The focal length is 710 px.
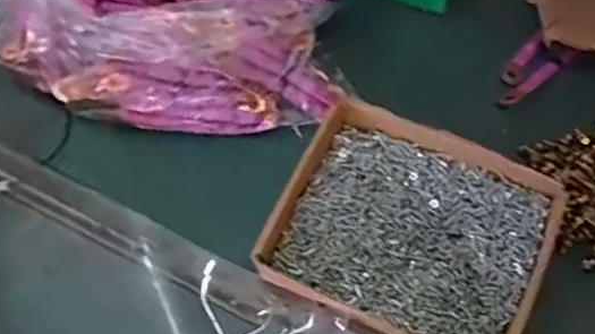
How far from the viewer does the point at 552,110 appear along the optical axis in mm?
585

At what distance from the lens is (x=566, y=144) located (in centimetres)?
51.6

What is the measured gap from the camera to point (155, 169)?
1.949ft

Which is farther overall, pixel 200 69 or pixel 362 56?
pixel 362 56

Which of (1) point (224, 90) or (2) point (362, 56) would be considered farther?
(2) point (362, 56)

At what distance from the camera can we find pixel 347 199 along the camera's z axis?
501mm

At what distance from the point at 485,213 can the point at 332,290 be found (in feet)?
0.390

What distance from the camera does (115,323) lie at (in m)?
0.492

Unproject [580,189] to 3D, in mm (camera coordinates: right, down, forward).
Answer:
(200, 16, 489)

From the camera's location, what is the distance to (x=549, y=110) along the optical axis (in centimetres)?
58.7

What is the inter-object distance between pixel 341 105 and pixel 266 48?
0.077 metres

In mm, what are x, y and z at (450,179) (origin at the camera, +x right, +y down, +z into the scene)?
(110, 9, 502)

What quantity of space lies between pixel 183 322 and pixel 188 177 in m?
0.138

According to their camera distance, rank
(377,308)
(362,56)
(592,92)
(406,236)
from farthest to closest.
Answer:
(362,56) > (592,92) > (406,236) > (377,308)

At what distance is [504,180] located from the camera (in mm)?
496

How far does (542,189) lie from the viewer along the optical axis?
1.588 feet

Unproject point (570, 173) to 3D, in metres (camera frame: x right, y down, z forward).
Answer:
(0.195, 0.005, 0.496)

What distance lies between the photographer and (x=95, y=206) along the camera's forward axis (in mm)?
541

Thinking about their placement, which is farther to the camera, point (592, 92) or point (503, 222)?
point (592, 92)

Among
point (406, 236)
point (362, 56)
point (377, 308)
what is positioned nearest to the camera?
point (377, 308)

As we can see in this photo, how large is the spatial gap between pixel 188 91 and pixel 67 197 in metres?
0.123

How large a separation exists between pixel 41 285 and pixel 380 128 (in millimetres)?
263

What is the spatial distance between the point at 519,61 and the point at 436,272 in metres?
0.213
